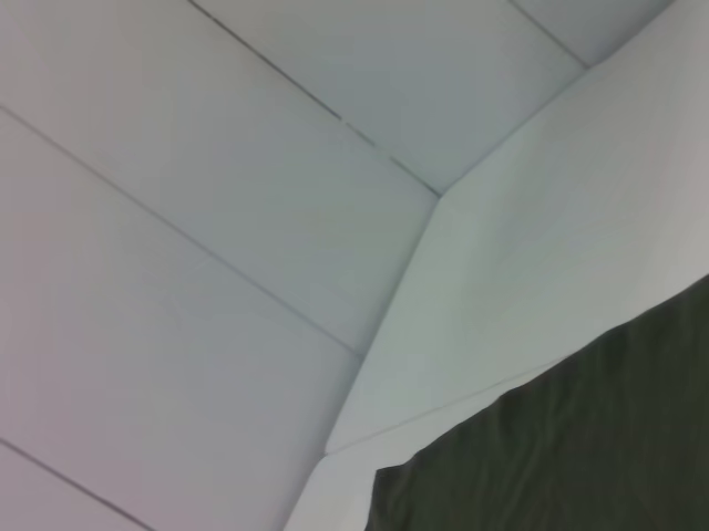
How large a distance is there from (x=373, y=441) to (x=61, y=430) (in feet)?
1.354

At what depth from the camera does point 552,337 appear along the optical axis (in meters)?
0.600

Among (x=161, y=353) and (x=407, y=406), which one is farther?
(x=161, y=353)

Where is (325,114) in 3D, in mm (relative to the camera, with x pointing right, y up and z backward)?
(-64, 280, -1207)

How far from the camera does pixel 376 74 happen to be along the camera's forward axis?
43.55 inches

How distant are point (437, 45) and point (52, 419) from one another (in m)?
0.768

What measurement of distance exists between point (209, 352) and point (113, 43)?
517 millimetres

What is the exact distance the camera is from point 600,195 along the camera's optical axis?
692 mm

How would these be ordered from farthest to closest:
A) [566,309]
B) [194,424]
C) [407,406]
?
[194,424] > [407,406] > [566,309]

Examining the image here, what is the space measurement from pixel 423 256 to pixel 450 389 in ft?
1.478

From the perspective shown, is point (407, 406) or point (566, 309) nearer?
point (566, 309)

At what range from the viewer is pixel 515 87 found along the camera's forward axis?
3.447 feet

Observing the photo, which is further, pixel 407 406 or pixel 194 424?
pixel 194 424

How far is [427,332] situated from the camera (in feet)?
2.953

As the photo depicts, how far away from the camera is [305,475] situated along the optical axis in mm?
1002

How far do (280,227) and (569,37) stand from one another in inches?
20.65

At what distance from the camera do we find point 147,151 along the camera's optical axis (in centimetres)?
105.2

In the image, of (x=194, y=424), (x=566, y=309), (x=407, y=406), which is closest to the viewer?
(x=566, y=309)

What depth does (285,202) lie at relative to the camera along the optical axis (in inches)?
44.30

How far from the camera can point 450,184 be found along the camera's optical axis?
1.229 meters

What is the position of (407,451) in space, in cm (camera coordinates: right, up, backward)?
(5.0, -19.4, -71.9)

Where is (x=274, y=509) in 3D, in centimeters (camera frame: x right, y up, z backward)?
(-12.4, -34.4, -96.9)

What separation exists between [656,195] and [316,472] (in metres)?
0.593
